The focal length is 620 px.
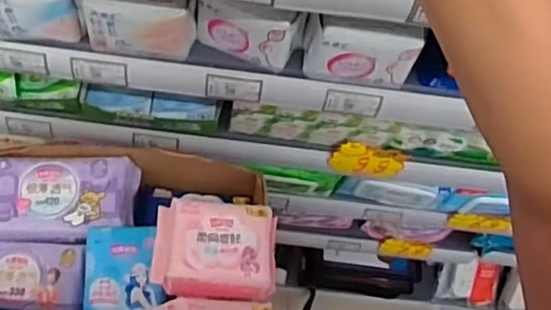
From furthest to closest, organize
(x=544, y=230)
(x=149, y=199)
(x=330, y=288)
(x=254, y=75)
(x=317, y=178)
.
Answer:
1. (x=330, y=288)
2. (x=317, y=178)
3. (x=149, y=199)
4. (x=254, y=75)
5. (x=544, y=230)

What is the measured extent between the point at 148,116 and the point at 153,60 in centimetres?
15.9

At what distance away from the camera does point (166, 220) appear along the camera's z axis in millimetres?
646

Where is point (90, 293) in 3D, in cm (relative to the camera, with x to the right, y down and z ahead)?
(-20.2, 15.1, 65.7)

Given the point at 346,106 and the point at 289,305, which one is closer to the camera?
the point at 346,106

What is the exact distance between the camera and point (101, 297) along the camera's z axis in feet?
2.155

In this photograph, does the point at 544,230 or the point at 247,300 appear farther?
the point at 247,300

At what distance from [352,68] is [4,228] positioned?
0.438 m

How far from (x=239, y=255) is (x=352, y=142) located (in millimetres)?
297

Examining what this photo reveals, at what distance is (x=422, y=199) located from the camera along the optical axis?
1.009 meters

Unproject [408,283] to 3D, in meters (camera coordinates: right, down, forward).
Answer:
(0.309, 0.301, 1.461)

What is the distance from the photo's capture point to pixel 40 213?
707 mm

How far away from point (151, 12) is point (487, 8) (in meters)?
0.428

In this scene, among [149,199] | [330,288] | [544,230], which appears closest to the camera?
[544,230]

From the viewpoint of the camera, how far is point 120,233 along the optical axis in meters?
0.682

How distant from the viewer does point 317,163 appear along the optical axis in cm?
91.4

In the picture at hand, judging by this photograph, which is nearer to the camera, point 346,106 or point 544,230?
point 544,230

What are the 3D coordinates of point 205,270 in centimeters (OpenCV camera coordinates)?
(-6.9, 11.4, 60.2)

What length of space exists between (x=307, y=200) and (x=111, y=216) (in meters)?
0.440

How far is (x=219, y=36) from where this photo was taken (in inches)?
26.84

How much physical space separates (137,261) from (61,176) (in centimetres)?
14.7

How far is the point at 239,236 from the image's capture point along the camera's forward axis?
623 mm

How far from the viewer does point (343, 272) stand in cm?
143.5
